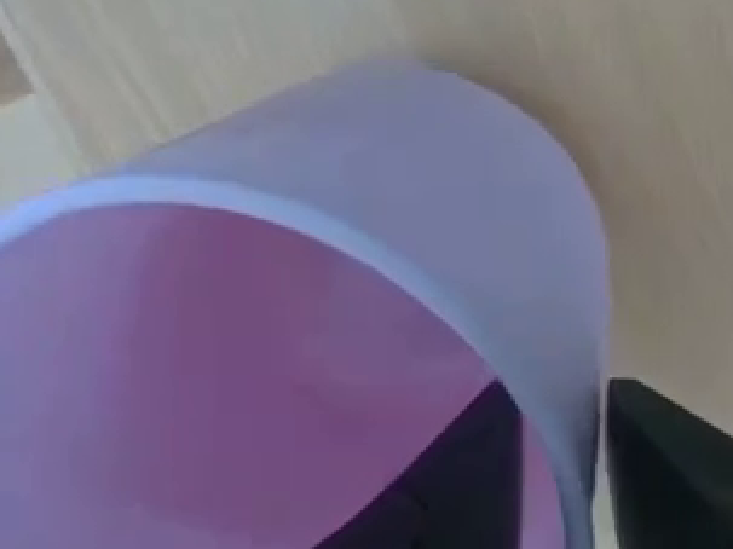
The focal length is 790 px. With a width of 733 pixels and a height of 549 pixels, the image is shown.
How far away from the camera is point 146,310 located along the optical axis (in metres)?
0.139

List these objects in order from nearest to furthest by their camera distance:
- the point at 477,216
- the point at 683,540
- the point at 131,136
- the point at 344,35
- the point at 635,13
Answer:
the point at 683,540 < the point at 477,216 < the point at 635,13 < the point at 344,35 < the point at 131,136

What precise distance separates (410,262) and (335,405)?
90mm

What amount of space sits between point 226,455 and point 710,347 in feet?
0.339

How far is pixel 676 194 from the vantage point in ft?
0.502

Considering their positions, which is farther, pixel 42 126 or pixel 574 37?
pixel 42 126

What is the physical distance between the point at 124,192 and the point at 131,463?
0.065m

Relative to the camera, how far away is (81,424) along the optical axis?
130mm

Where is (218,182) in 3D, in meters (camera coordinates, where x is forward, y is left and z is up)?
(0.083, 0.015, 0.009)

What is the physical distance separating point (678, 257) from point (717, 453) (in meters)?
0.090

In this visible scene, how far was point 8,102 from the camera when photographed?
1.260 feet

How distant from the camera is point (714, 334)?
162 mm

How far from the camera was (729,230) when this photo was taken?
15.2 cm

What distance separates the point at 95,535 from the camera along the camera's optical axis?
0.128m

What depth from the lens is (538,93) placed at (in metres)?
0.154

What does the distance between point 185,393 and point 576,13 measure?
10.1cm

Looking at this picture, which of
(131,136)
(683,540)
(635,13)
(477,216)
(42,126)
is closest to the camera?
(683,540)

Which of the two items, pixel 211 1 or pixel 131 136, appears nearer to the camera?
pixel 211 1

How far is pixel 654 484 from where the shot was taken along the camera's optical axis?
7.8 cm

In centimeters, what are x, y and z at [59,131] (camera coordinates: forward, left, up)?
(19.7, 7.1, 3.4)

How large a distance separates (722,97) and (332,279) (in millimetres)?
87

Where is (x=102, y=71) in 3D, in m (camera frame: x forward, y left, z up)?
(0.186, 0.058, 0.046)
